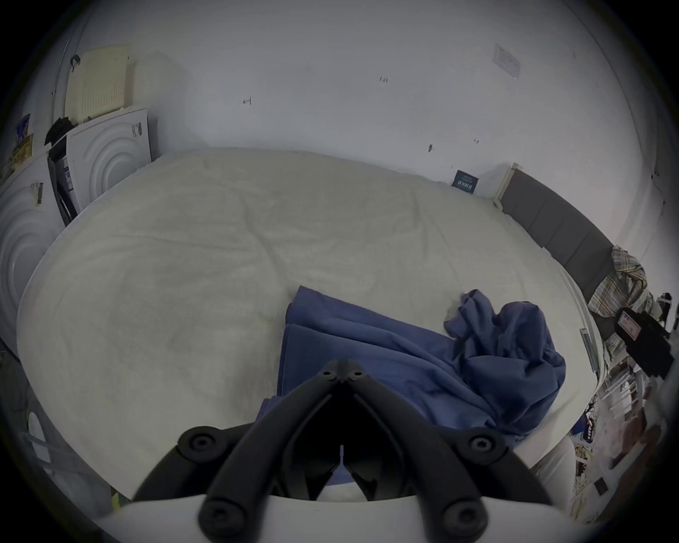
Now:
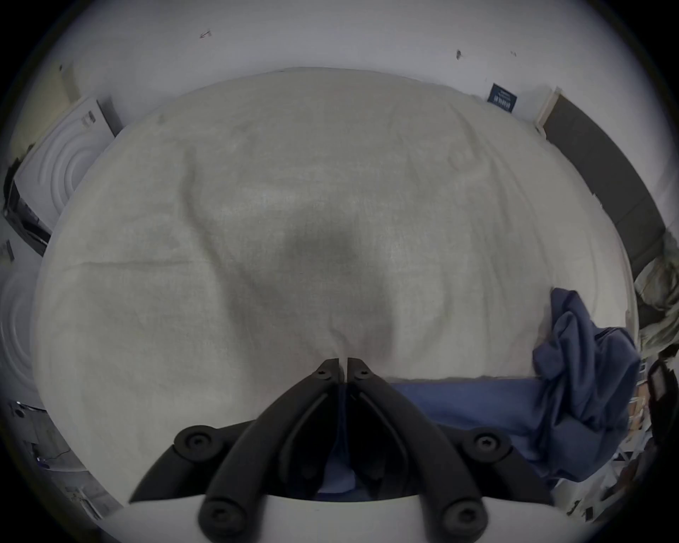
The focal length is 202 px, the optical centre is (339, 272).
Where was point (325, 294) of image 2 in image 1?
[318, 272]
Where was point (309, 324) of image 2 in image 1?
[310, 281]
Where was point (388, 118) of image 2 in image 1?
[361, 201]
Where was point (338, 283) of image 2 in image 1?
[324, 269]
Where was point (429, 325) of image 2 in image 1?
[366, 291]
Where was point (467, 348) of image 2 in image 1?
[388, 305]
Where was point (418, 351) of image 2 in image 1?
[360, 300]
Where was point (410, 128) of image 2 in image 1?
[374, 208]
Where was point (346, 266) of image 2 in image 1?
[328, 263]
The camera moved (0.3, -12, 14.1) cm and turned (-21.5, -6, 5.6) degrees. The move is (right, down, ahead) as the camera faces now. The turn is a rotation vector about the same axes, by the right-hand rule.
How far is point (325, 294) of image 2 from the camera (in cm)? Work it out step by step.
Match in image 1: (318, 272)
Lens distortion: small
With the camera's turn undone = (318, 272) rotated by (21.5, 6, -5.6) degrees = (335, 194)
Parallax in y = 194 − 294 = -100 px
Pixels from centre = 194 − 272 = -78 px
Depth = (focal length × move down − pixels from centre × move ahead) / parallax = (202 × (-12) − (-78) × 14.1) / (-100) = (-2424 − (-1099.8)) / (-100) = -1324.2 / (-100) = 13.2 cm
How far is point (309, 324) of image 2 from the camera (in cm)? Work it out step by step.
Match in image 1: (310, 281)
Lens distortion: small
With the camera's turn undone = (310, 281) rotated by (21.5, 6, -5.6) degrees = (328, 205)
Parallax in y = 205 − 324 = -119 px
Pixels from centre = 205 − 272 = -67 px
Depth = (focal length × move down − pixels from centre × move ahead) / parallax = (202 × (-12) − (-67) × 14.1) / (-119) = (-2424 − (-944.7)) / (-119) = -1479.3 / (-119) = 12.4 cm
